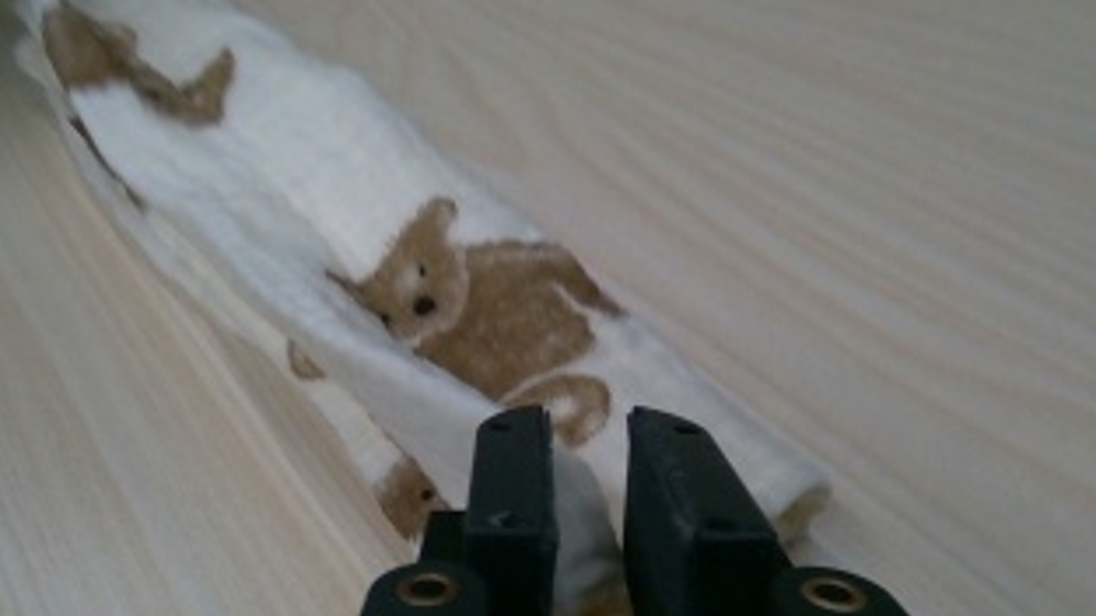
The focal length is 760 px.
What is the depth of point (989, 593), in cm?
13.4
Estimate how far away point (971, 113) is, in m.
0.204
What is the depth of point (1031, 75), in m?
0.210
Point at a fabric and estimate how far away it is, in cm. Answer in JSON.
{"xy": [334, 239], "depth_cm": 18.0}
